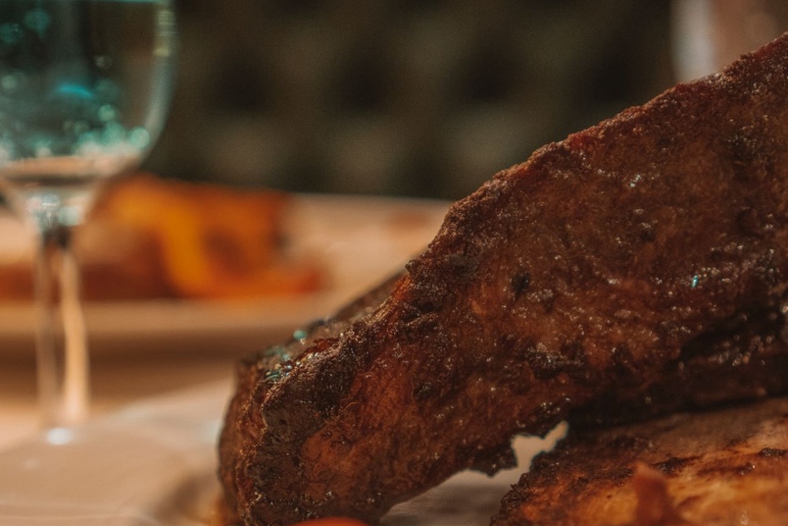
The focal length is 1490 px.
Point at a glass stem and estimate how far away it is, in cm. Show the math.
Location: (58, 311)
Opposite edges: (52, 195), (67, 426)
Size in pixels = sqrt((67 - 52)^2 + (426 - 195)^2) = 231 px
Physical size: about 6.2 cm
Distance = focal length * physical size / size in pixels = 1490 * 6.2 / 231 = 40.0 cm
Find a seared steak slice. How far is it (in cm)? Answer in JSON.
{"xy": [546, 295], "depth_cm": 29.2}
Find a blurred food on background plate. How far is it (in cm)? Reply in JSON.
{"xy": [149, 249], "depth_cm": 52.5}
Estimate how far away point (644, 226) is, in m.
0.29
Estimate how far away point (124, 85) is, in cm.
38.1
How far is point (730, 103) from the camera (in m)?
0.29
